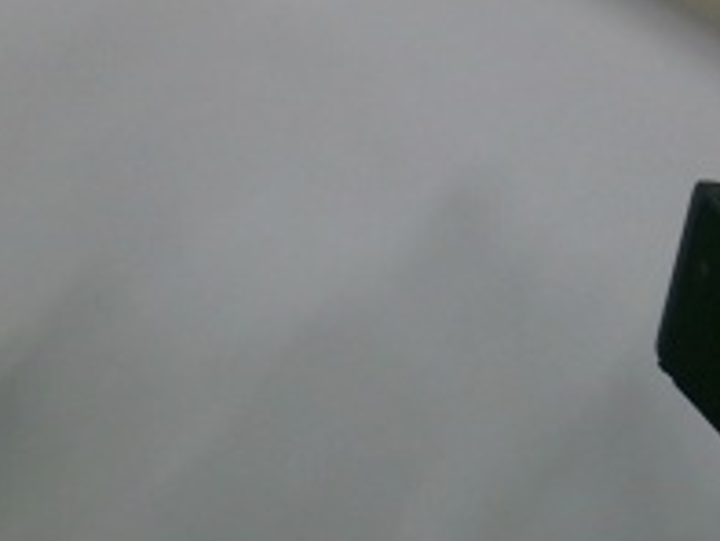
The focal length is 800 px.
> Would pixel (436, 539) be more than 8 centimeters from the camera in this shot?
yep
> Report the point-to-point distance between pixel (520, 246) and pixel (623, 122). Roughly is fine.
around 3 centimeters
> How far away from the viewer does pixel (137, 392) sit? Roughly is fine.
around 12 centimeters
> how far apart pixel (137, 392) and pixel (286, 159)
Roughly is fine.
around 5 centimeters
> Compute the norm of the vector from pixel (436, 539) to pixel (166, 104). Roughly is fine.
around 8 centimeters
> Let me know the depth of pixel (286, 159). Roughly is fine.
around 14 centimeters
> Find the depth of pixel (166, 104). Roughly is fine.
around 14 centimeters
> Depth to pixel (623, 122), please. Roughly is fine.
around 15 centimeters
